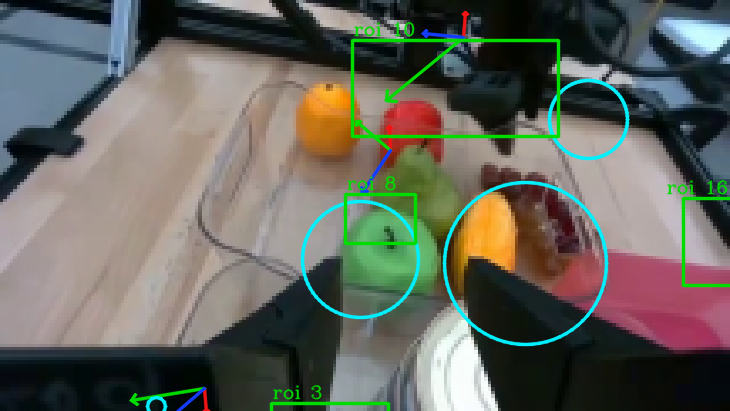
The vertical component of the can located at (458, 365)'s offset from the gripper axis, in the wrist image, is 6.8 centimeters down.
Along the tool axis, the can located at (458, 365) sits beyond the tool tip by 3.3 centimeters.
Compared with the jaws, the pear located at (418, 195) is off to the right.
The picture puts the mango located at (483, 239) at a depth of 29.6 centimeters.
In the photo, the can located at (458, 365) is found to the right of the gripper.
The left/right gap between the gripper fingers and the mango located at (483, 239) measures 8.1 centimeters to the right.
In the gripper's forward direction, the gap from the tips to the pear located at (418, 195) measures 18.4 centimeters.
